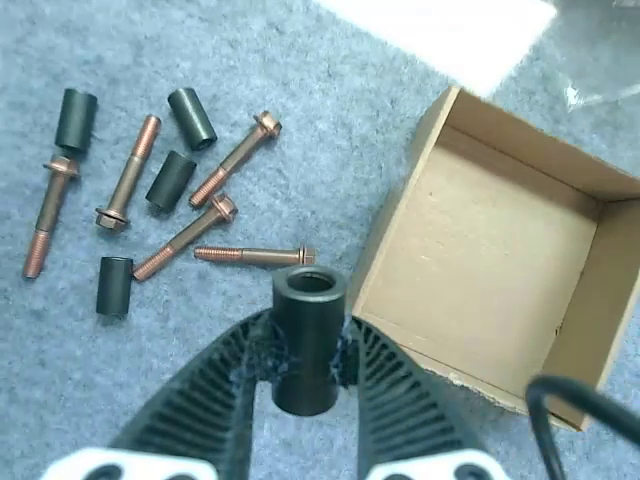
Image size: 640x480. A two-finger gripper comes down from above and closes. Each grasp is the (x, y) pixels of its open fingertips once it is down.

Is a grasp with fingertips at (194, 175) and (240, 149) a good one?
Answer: No

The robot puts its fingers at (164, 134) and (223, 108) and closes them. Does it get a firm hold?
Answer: Yes

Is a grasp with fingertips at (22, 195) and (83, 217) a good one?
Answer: Yes

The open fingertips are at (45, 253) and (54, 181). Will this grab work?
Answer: No

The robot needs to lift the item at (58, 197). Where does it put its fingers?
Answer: [[24, 207], [76, 226]]

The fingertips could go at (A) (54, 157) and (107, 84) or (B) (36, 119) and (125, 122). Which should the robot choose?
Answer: B

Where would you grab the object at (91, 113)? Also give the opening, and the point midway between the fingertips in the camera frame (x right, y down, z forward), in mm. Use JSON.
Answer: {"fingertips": [[47, 118], [113, 130]], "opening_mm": 39, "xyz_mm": [-153, -71, 277]}

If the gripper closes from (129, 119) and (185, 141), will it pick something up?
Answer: No

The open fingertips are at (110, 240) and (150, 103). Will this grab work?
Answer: Yes

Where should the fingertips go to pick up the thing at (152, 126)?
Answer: [[113, 241], [148, 103]]

